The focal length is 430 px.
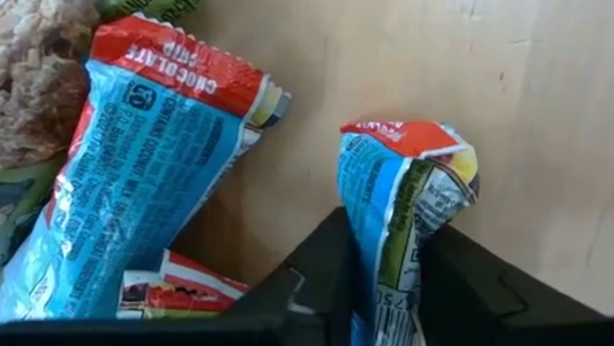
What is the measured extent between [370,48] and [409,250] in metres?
0.046

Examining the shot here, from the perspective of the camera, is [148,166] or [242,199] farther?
[242,199]

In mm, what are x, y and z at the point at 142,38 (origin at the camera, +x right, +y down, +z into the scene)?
(-31, -25, 82)

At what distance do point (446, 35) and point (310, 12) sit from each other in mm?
31

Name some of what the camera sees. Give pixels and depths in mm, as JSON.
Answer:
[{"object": "light blue bar", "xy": [399, 221], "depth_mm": 82}, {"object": "green-and-tan bar", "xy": [12, 80], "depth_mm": 86}]

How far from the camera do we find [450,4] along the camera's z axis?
9.2 centimetres

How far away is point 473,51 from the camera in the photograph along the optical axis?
0.095 meters

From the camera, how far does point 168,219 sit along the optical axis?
9.6 cm

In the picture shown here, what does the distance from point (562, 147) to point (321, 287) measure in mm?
73

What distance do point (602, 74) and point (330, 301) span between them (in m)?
0.083

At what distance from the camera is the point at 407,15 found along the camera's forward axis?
0.094 m

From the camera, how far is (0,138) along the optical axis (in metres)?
0.091

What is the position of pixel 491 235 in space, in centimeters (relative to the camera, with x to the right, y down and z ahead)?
(4.9, 1.7, 11.1)

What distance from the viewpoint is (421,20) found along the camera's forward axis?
94mm

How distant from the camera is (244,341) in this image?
1.42 inches

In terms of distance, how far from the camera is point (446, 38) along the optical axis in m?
0.095
